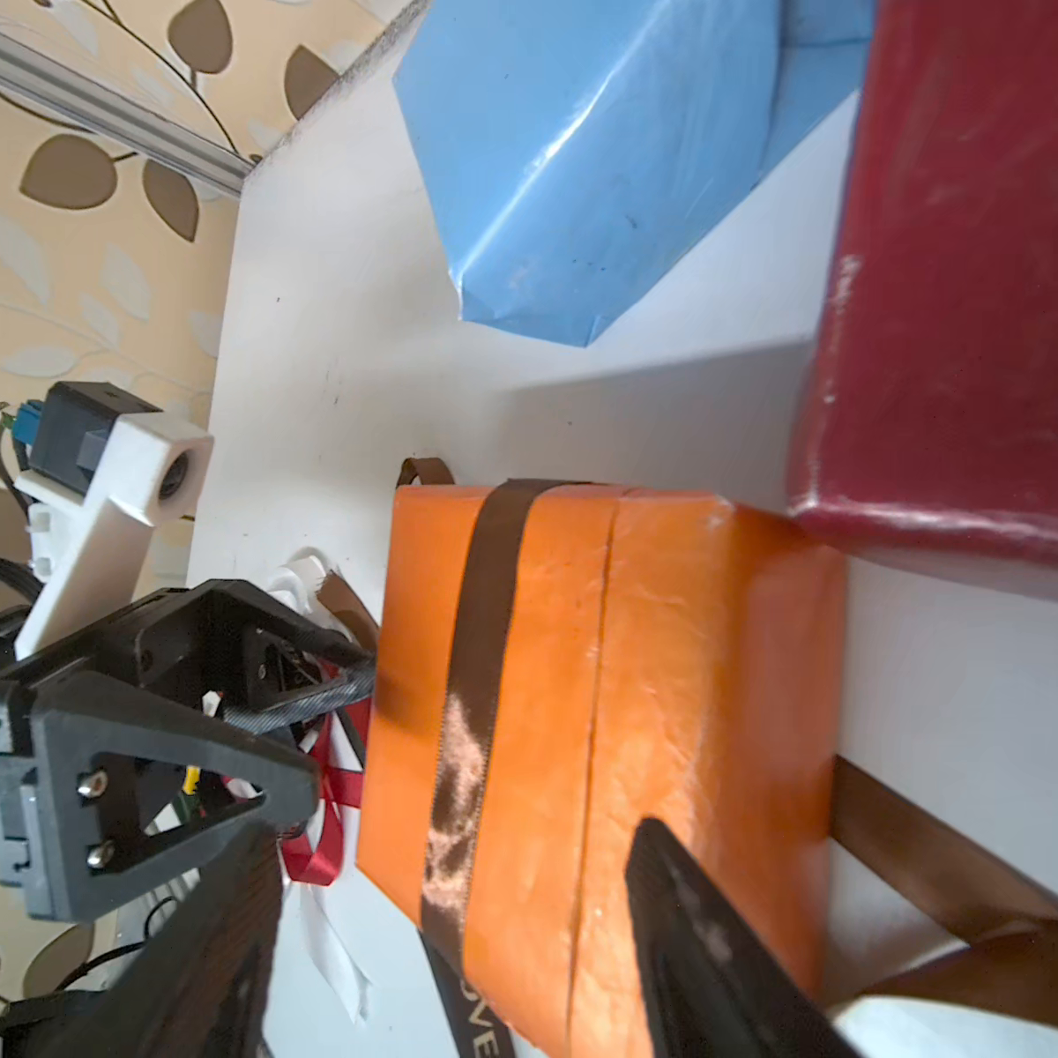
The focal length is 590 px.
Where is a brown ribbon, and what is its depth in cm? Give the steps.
Location: (493, 556)
Opposite edges: (427, 939), (525, 480)
Size in pixels = sqrt((525 - 427)**2 + (939 - 480)**2) = 469 px
True size ~ 13.5 cm
Depth = focal length * true size / size in pixels = 590 * 13.5 / 469 = 17.0 cm
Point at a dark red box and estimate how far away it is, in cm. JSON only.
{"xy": [1039, 406], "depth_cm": 9.3}
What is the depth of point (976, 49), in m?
0.105
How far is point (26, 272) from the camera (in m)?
0.660
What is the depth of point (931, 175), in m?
0.108
